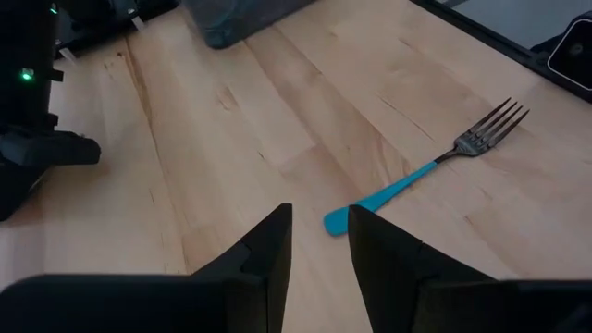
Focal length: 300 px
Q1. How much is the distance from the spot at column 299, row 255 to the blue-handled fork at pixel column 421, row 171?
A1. 111mm

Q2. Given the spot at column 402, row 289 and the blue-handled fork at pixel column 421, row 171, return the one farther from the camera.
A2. The blue-handled fork at pixel column 421, row 171

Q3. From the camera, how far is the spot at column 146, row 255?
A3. 231mm

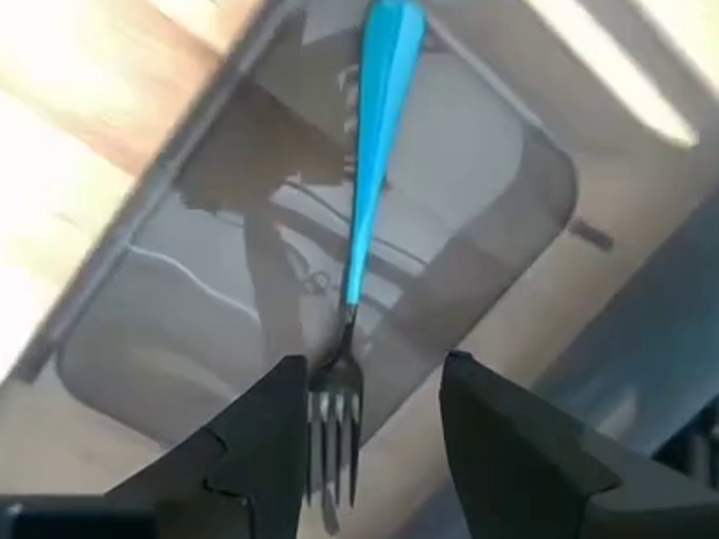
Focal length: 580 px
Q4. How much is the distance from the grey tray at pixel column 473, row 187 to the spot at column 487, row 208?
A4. 10mm

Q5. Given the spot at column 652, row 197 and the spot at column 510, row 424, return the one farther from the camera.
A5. The spot at column 652, row 197

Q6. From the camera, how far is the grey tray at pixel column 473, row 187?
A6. 200mm

